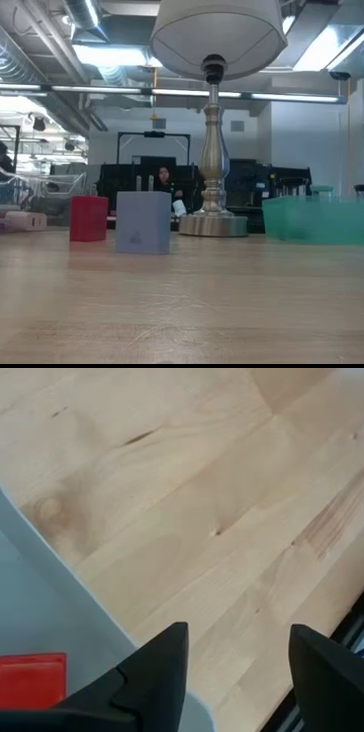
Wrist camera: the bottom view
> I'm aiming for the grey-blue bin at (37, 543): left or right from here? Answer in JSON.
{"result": "left"}
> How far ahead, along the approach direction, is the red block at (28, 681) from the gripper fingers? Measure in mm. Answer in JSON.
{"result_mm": 54}
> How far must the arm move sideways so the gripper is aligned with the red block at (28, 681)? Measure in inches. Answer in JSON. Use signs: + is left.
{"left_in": 3.8}
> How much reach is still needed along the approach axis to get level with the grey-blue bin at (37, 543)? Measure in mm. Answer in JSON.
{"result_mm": 69}
